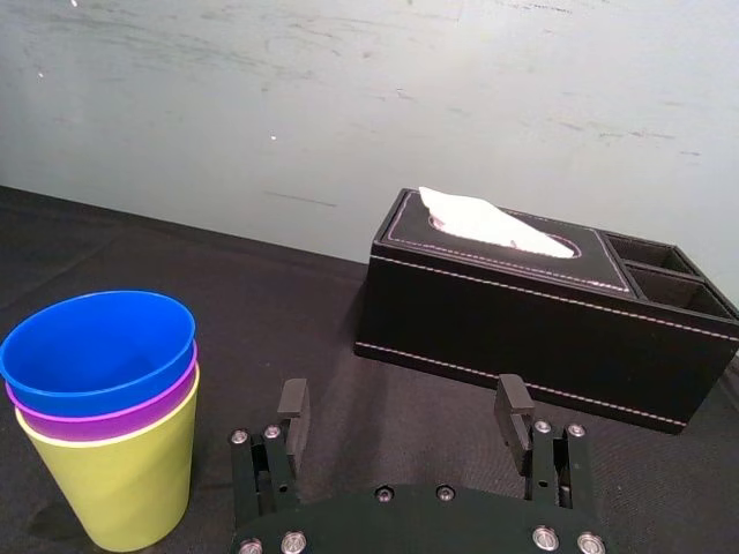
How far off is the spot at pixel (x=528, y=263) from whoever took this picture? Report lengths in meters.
0.305 m.

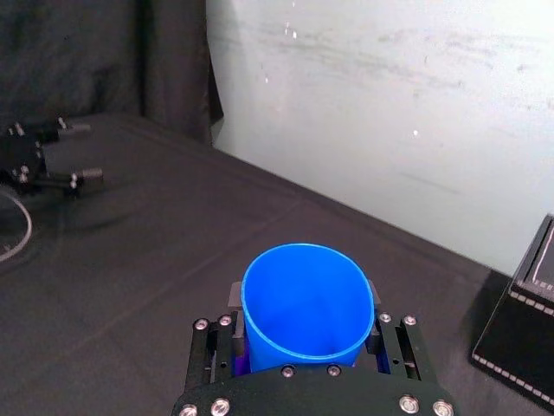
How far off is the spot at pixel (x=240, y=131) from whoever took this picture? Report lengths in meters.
1.007 m.

